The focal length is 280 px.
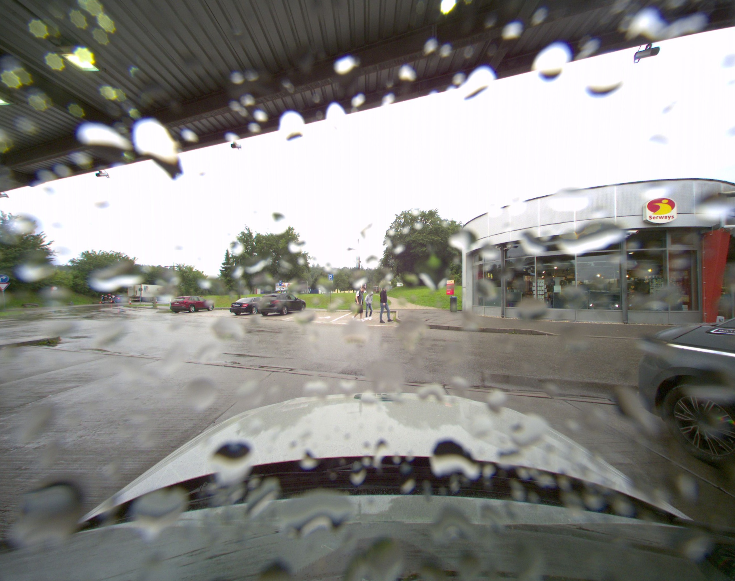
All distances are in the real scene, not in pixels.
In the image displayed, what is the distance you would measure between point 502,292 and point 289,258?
4412 cm

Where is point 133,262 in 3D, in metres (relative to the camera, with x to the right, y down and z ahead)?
(-63.71, -6.88, 73.32)

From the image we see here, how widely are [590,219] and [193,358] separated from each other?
1454cm

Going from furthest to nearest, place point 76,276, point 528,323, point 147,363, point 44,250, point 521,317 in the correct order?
point 76,276 > point 44,250 > point 521,317 > point 528,323 > point 147,363

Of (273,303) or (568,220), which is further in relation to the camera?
(273,303)

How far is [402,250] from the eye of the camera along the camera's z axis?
41.5 metres

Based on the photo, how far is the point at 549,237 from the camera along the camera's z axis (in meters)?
12.3

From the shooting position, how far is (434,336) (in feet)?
29.6

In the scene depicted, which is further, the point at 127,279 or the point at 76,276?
the point at 127,279

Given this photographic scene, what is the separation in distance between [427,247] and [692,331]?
43.1 m

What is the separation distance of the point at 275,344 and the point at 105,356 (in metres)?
3.94

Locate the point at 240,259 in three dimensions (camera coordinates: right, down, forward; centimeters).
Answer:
(-2578, -558, 5348)

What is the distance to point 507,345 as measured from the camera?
25.0ft

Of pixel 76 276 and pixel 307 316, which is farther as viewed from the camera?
pixel 76 276

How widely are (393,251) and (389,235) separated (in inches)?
128

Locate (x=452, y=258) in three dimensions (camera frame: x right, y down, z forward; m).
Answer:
(12.33, -4.60, 42.39)

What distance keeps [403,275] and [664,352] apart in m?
49.0

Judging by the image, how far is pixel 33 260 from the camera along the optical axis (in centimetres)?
4343

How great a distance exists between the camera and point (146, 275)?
79.5 metres

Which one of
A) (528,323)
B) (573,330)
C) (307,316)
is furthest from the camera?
(307,316)

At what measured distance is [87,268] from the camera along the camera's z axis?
5240cm

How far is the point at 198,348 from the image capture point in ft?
25.5

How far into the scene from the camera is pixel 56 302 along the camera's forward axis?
148ft
